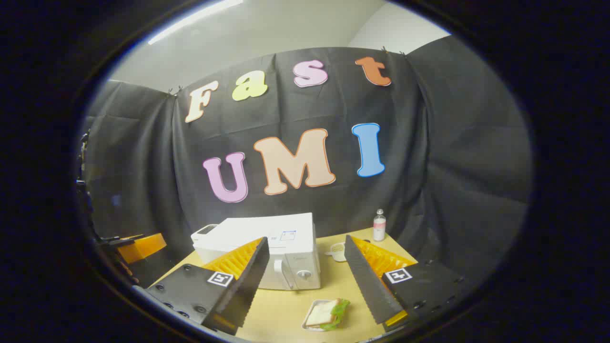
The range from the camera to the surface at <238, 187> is 77.8 centimetres.
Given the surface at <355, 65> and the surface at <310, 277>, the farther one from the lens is the surface at <355, 65>.
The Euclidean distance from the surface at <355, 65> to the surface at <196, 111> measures 104.9 centimetres.
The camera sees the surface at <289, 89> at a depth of 68.2 centimetres.
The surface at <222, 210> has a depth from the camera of 80.6 centimetres.
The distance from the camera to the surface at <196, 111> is 71.3 centimetres.
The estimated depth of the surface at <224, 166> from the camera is 76.3 centimetres.
